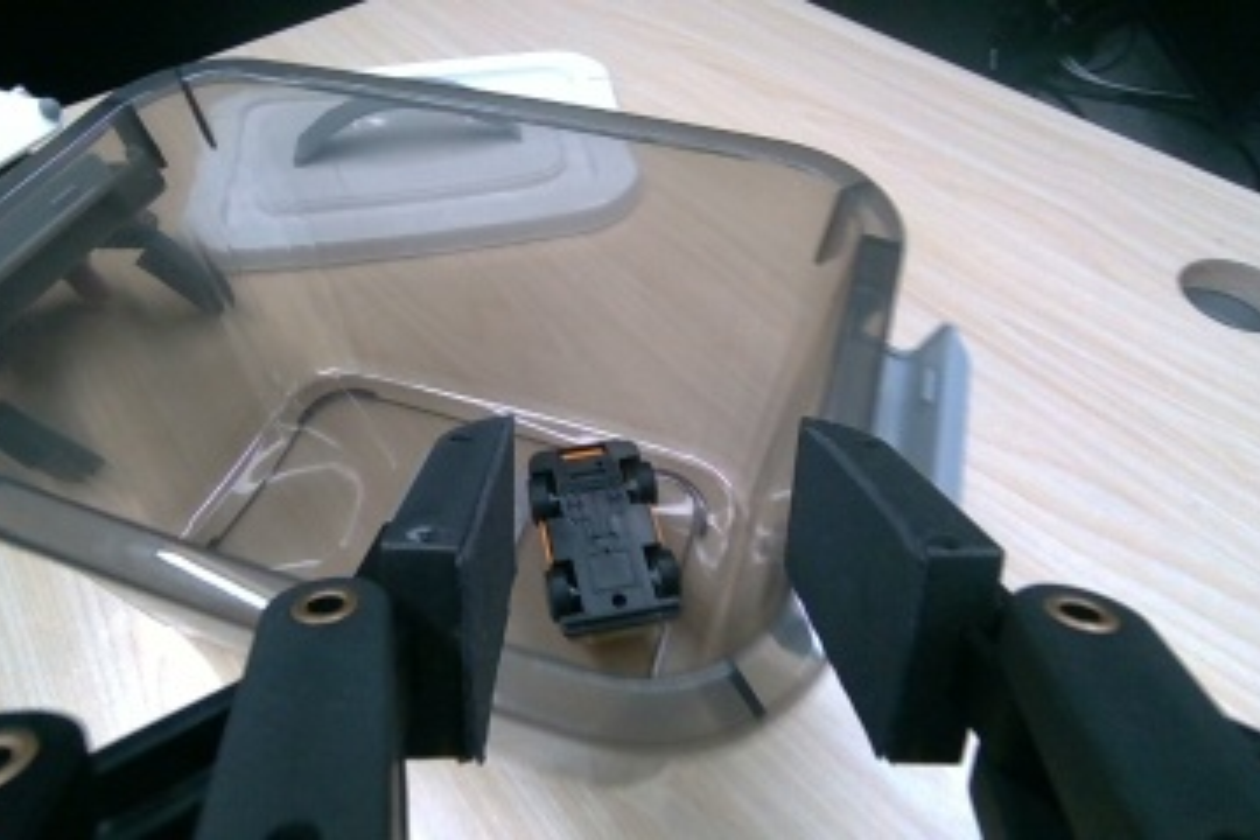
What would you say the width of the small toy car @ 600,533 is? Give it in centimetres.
3.5 centimetres
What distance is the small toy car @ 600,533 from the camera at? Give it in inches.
9.6 inches
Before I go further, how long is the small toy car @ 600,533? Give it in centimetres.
6.3 centimetres
